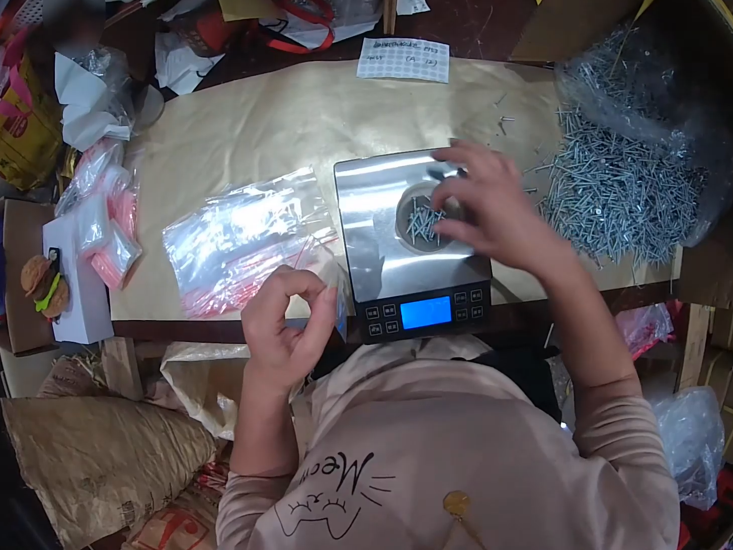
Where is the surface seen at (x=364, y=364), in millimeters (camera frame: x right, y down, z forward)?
(-4, 115, 389)

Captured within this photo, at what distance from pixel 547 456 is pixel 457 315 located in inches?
8.34

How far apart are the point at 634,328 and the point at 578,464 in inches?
21.38

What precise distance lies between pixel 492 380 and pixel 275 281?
0.901ft

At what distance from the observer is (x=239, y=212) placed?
1.211 feet

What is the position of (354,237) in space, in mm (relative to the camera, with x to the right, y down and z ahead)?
(-13, -42, 343)

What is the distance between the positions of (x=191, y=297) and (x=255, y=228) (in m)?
0.133

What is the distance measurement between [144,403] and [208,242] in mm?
497

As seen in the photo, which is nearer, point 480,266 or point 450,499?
point 450,499

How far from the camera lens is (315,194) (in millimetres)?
374

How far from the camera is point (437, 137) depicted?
1.194ft

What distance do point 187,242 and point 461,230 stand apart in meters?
0.346

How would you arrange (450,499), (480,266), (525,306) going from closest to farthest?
(450,499) < (480,266) < (525,306)

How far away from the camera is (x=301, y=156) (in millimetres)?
372

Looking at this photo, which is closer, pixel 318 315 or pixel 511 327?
pixel 318 315

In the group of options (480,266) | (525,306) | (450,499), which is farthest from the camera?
(525,306)

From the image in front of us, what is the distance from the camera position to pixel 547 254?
0.232m

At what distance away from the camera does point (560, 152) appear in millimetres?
354

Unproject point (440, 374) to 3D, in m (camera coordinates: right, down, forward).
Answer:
(0.085, 0.116, 0.338)

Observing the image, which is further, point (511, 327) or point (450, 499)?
point (511, 327)

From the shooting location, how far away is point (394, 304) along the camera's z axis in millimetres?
361

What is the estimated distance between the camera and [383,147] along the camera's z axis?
36.6 cm

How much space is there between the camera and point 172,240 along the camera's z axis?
0.373 metres
